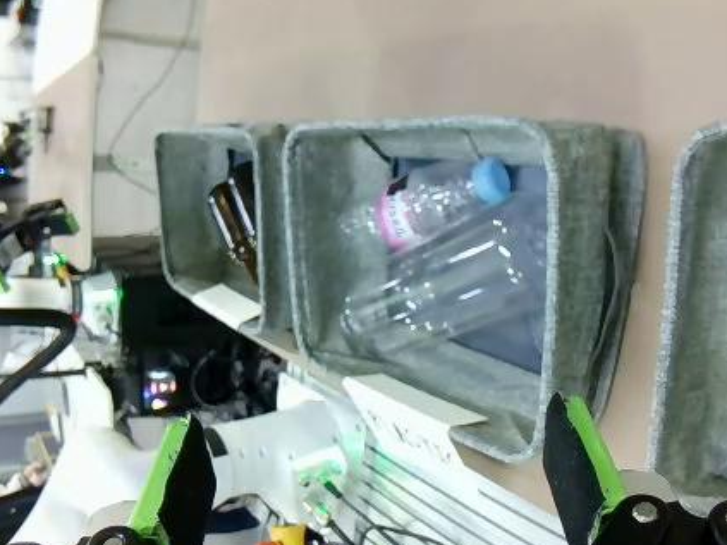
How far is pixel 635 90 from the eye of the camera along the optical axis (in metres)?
0.400

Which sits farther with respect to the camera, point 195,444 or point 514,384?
point 514,384

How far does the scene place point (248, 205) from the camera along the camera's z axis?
0.760m

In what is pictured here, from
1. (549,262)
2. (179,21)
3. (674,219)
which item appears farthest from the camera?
(179,21)

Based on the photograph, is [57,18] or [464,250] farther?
[57,18]

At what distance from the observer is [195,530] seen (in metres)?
0.121

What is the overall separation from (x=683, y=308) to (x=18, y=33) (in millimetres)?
5895

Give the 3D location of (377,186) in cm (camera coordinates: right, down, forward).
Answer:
(1.3, -8.2, 59.3)

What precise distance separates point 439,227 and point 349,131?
0.118 m

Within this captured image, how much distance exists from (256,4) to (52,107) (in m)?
1.475

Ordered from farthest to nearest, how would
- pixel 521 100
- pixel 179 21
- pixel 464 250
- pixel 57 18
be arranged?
pixel 179 21 > pixel 57 18 > pixel 464 250 > pixel 521 100

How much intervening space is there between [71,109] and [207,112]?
1004mm

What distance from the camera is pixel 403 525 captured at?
83.3 cm

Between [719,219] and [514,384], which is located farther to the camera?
[514,384]

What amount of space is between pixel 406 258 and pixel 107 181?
216.1cm

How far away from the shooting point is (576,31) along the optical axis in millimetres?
433

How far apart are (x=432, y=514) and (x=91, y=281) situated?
140.1 centimetres

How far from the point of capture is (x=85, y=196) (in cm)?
162.6

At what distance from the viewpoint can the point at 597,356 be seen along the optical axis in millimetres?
409

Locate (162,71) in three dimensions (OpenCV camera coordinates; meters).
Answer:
(-0.861, -0.866, 2.513)

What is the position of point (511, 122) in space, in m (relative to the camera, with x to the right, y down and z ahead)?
(0.086, -0.087, 0.353)

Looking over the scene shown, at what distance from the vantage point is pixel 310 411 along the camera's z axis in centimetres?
93.6

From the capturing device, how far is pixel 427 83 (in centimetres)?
56.2
